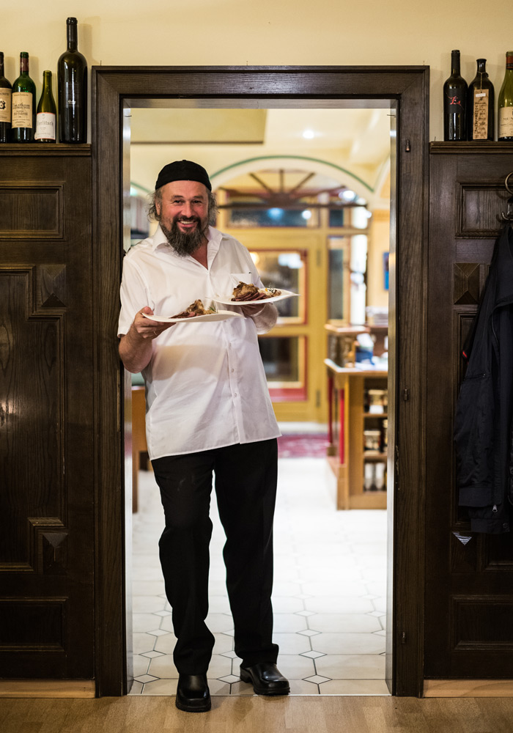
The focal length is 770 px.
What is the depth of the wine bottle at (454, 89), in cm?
267.0
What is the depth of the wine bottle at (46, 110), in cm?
267.8
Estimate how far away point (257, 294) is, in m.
2.54
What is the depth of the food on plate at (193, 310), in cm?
243.0
